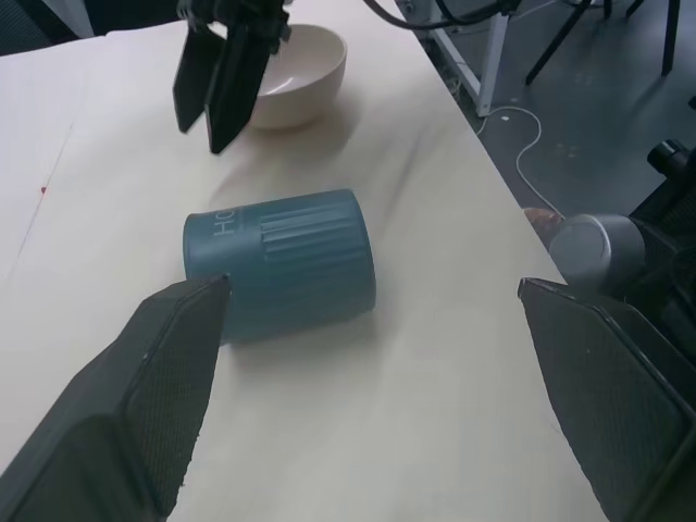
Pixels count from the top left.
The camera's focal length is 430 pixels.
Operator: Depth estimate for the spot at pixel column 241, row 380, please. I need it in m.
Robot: 0.234 metres.
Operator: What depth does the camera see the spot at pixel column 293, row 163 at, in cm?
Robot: 35.2 centimetres.
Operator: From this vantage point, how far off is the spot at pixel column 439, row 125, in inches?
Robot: 14.4 inches.
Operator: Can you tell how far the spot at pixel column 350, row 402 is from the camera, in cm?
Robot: 21.9 centimetres.
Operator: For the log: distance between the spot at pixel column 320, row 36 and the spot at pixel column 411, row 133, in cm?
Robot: 12.8 centimetres.
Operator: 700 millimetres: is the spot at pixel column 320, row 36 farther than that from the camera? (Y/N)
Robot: N.
